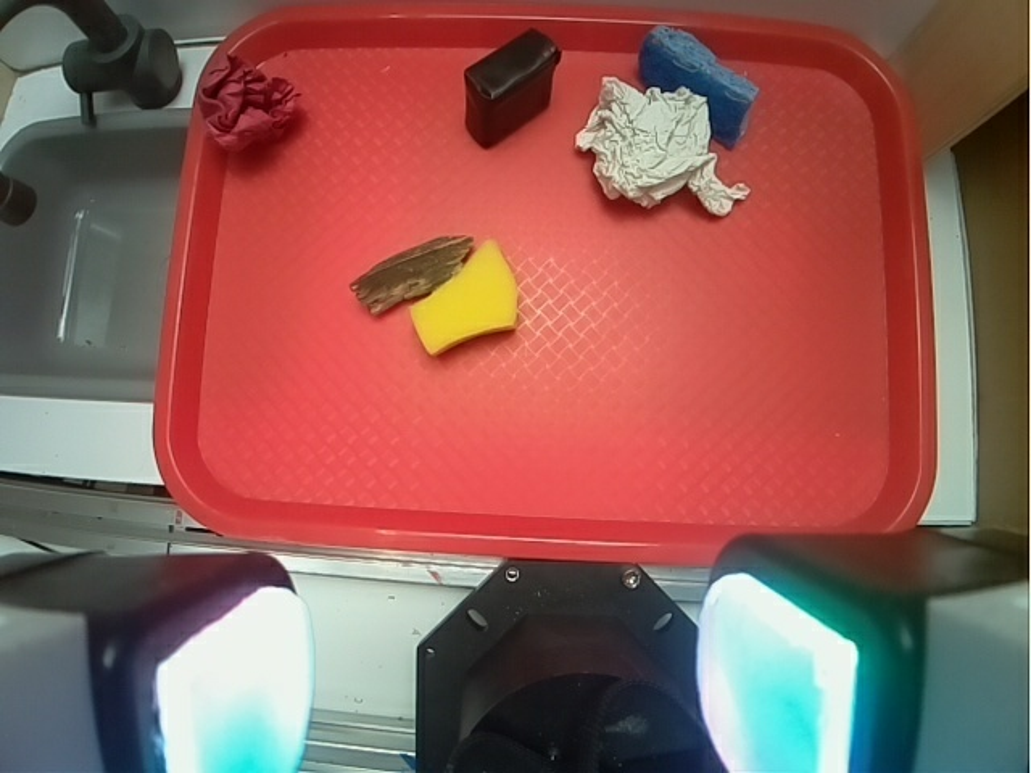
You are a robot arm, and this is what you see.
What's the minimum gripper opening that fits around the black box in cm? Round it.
6
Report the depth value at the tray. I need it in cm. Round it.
28
